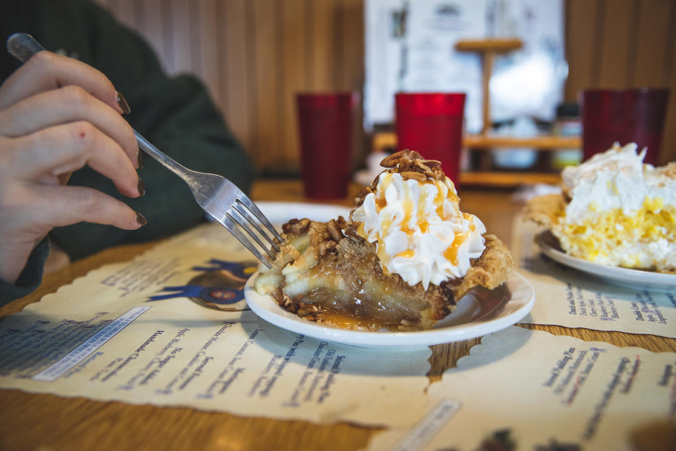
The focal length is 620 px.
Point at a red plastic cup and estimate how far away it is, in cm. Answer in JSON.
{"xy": [325, 142], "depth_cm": 68.1}
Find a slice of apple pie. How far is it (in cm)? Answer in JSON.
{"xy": [388, 255], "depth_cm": 34.4}
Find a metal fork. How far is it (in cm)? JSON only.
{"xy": [199, 183], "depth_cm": 37.4}
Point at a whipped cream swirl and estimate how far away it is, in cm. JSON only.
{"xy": [419, 229], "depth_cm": 34.5}
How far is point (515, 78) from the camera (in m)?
0.74
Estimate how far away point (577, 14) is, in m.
0.74
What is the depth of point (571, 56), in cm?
75.4
